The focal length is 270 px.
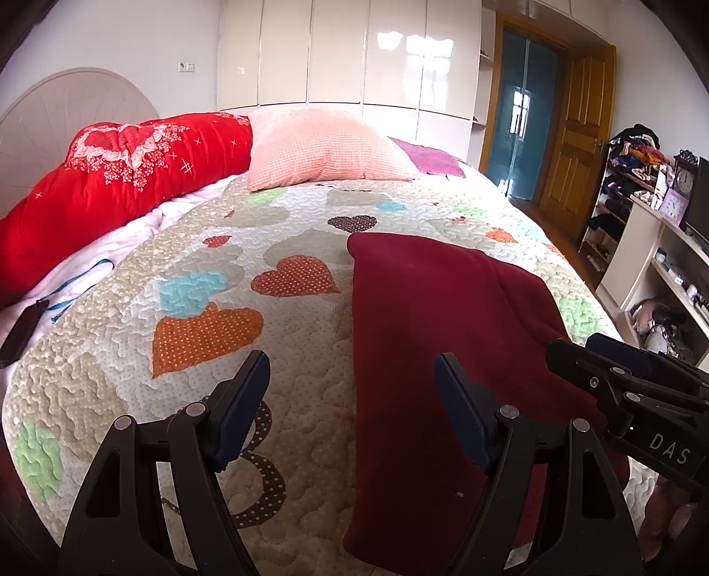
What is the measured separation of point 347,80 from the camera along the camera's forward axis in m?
1.592

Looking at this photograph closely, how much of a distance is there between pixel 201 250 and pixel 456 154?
211.2 cm

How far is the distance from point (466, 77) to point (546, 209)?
1.713m

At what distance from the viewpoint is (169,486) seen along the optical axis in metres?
0.108

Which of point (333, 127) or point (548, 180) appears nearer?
point (333, 127)

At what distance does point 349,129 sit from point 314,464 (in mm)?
628

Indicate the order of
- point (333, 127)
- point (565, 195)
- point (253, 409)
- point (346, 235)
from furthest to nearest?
point (565, 195) > point (333, 127) > point (346, 235) > point (253, 409)

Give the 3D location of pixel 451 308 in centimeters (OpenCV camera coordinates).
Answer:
(6.5, 1.4, 17.5)

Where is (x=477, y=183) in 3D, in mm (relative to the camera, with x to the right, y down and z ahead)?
(375, -317, 730)

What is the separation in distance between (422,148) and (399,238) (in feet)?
2.878

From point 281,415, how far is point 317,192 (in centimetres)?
44.8

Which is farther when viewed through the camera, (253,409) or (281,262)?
(281,262)

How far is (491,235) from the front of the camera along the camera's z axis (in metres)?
0.426

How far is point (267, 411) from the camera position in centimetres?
16.8

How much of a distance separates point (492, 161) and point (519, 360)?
3.150 metres

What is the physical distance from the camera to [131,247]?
34.9 centimetres

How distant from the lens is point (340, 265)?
0.326m

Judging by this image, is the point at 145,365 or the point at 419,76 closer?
the point at 145,365

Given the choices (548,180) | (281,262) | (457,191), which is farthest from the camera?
(548,180)

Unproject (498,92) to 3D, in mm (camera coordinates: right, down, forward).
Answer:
(1453, -1977, 1945)

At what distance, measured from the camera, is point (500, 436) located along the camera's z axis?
63mm

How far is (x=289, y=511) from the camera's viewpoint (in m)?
0.115

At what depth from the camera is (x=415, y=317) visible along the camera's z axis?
0.166 metres
